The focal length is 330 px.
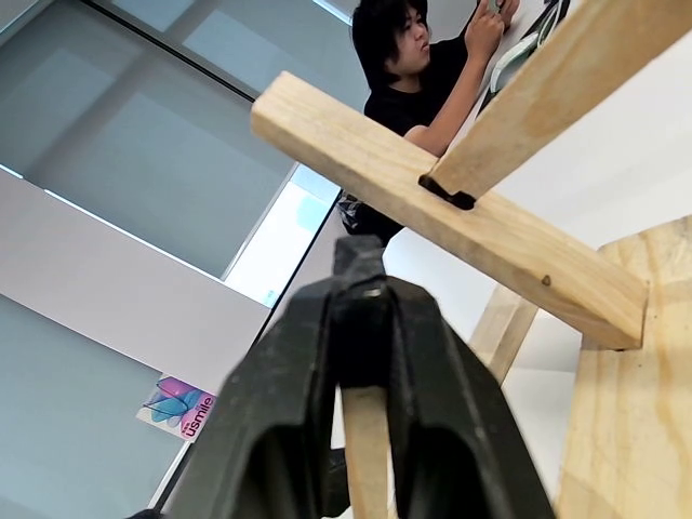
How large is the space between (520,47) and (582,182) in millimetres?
527

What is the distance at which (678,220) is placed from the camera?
0.533 ft

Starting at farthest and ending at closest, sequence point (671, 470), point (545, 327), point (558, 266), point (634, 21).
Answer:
point (545, 327), point (558, 266), point (671, 470), point (634, 21)

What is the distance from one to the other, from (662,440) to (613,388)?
0.097 ft

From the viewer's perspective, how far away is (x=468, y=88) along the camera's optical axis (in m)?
0.847

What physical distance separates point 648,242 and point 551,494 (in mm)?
143

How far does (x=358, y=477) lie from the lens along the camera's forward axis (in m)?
0.100

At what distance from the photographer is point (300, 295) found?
8.3 centimetres

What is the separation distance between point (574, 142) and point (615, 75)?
0.953 ft

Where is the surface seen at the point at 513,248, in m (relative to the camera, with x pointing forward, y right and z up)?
(0.150, 0.074, 0.013)

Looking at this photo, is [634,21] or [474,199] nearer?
[634,21]

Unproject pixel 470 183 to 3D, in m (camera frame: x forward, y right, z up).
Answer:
(0.138, 0.051, 0.039)

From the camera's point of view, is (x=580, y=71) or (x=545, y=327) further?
(x=545, y=327)

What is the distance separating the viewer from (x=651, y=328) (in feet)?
0.480

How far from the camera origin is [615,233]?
222 mm

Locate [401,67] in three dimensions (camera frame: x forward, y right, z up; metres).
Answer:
(1.034, 0.163, 0.657)

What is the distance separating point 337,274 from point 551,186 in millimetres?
323

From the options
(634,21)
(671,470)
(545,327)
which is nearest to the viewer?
(634,21)

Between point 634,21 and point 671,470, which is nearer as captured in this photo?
point 634,21

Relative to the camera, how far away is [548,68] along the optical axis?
99mm

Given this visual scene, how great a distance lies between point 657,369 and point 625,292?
0.122 feet

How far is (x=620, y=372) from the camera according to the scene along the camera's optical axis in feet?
0.490

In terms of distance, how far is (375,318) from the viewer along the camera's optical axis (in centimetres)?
7.7
